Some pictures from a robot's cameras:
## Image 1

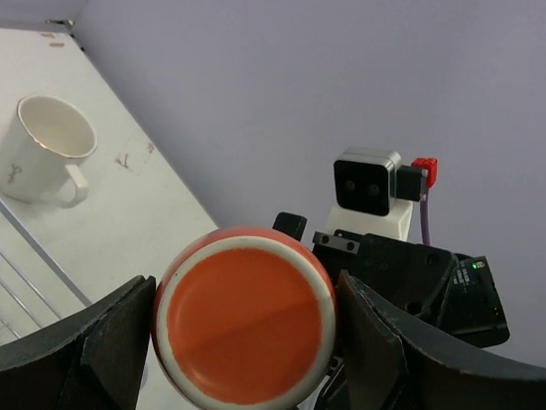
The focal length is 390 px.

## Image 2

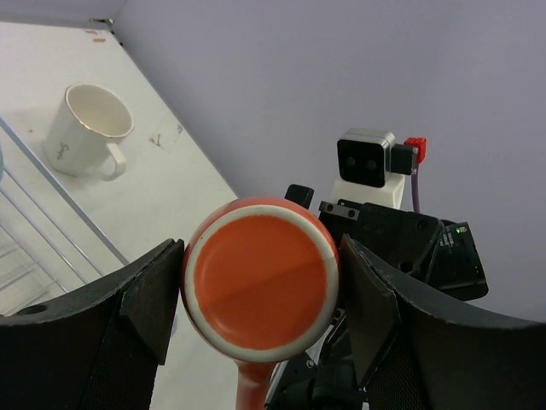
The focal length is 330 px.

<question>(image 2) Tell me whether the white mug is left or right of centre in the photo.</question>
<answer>left</answer>
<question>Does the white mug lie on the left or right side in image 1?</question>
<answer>left</answer>
